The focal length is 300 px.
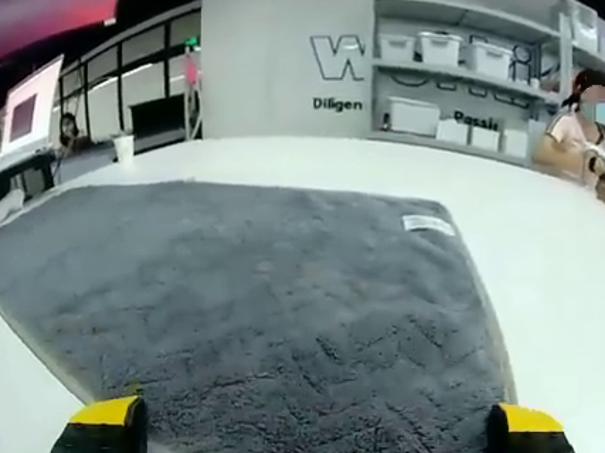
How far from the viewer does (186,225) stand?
0.949 ft

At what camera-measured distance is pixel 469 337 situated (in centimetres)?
13.6

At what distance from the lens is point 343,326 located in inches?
5.92

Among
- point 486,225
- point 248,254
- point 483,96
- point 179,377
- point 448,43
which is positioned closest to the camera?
point 179,377

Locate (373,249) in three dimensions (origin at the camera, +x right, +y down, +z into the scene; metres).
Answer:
(0.056, 0.018, 0.233)

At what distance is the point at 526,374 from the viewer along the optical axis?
0.357 feet

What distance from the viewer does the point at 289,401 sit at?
0.107m

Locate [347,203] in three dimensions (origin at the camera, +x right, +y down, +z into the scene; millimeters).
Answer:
(51, -27, 339)

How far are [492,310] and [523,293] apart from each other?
49mm

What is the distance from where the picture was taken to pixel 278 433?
0.304 feet

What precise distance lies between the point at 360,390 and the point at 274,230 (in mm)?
182

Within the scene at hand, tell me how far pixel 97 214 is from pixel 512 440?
46.8cm

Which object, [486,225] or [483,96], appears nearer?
[486,225]

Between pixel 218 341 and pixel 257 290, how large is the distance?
4.8 centimetres

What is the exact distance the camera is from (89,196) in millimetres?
452

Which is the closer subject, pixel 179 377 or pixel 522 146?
pixel 179 377

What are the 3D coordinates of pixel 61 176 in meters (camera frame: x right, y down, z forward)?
(-2.220, -0.568, 2.100)

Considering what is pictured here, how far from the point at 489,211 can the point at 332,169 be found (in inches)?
11.37

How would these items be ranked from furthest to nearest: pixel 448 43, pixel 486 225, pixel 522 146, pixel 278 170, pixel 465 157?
pixel 522 146 → pixel 448 43 → pixel 465 157 → pixel 278 170 → pixel 486 225

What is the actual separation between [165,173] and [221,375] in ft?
1.827

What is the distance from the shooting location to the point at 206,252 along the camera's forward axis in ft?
0.764

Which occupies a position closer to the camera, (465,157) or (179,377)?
(179,377)

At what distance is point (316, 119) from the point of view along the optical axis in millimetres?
2749
